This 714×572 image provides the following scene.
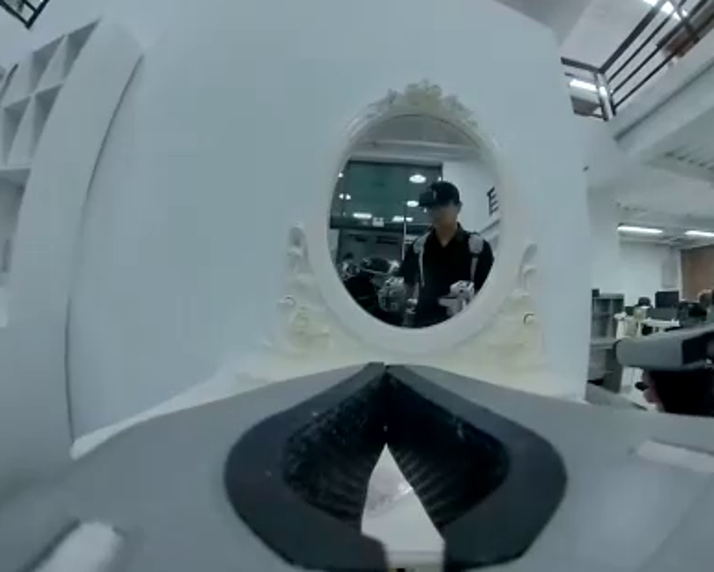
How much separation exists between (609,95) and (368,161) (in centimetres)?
371.4

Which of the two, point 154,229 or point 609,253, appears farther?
point 609,253

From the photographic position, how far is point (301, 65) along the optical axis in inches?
27.11

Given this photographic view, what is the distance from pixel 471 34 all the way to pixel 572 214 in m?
0.680

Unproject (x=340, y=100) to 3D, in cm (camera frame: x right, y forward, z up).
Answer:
(-5.5, 67.1, 51.6)

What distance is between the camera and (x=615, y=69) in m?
1.937

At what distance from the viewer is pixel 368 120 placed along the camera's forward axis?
648 mm

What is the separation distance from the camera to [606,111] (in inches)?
81.35

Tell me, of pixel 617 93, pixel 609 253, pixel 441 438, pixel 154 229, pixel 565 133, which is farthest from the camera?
pixel 609 253

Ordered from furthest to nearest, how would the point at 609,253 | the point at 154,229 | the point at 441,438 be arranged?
1. the point at 609,253
2. the point at 154,229
3. the point at 441,438

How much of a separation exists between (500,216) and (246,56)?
976 millimetres

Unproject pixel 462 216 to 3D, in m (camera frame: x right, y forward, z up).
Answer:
(0.276, 0.681, 0.176)

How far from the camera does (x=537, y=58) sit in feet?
2.045

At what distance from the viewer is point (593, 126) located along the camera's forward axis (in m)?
2.051

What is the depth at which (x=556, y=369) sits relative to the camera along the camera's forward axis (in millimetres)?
628

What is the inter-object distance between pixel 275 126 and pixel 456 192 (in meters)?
0.547

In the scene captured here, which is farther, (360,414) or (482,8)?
(482,8)

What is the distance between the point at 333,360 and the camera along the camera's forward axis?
669 mm

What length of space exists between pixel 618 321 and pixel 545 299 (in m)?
3.830

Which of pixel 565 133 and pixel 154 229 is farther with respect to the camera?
pixel 154 229

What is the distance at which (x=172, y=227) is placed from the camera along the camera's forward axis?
2.443 ft

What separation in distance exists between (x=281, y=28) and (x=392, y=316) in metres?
1.026

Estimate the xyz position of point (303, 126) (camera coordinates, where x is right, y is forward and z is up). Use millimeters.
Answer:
(-156, 685, 436)
